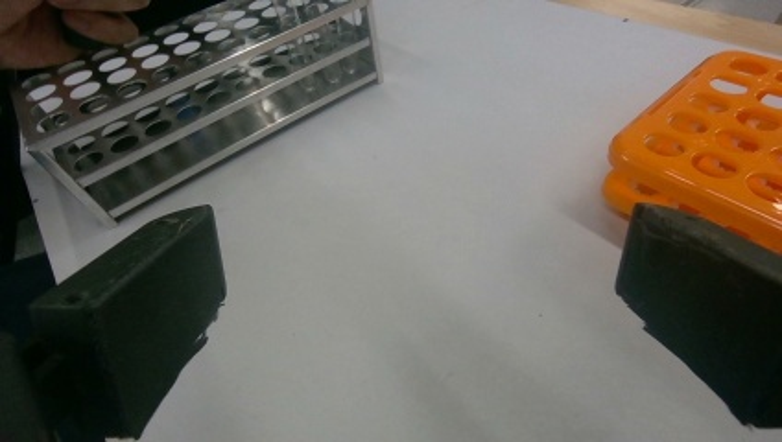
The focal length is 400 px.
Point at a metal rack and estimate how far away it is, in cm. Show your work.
Position in the image: (201, 102)
Opposite edges: (39, 161), (373, 34)
Apparent span = √((373 - 39)² + (161 - 34)²) = 357 px
Actual span ≈ 24.0 cm
Depth = focal length × actual span / apparent span = 400 × 24.0 / 357 = 26.9 cm
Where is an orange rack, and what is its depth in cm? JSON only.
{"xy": [720, 139], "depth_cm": 19.3}
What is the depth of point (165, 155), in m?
0.28
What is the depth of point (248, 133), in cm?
30.6
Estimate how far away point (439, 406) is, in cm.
17.4
